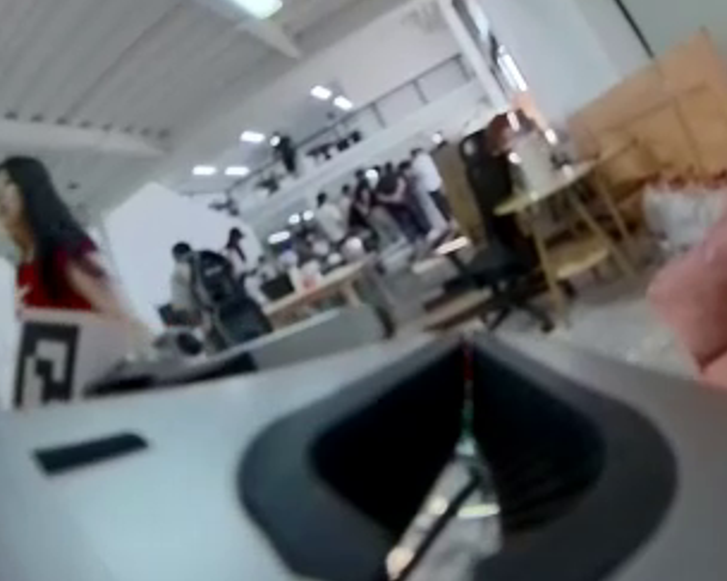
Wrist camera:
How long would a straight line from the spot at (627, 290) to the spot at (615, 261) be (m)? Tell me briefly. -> 0.41 metres or so.
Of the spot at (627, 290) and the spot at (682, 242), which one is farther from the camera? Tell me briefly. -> the spot at (627, 290)
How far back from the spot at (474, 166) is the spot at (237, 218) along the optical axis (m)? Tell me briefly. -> Approximately 2.67 metres.
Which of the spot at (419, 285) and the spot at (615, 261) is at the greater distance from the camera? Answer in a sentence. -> The spot at (419, 285) is deeper.
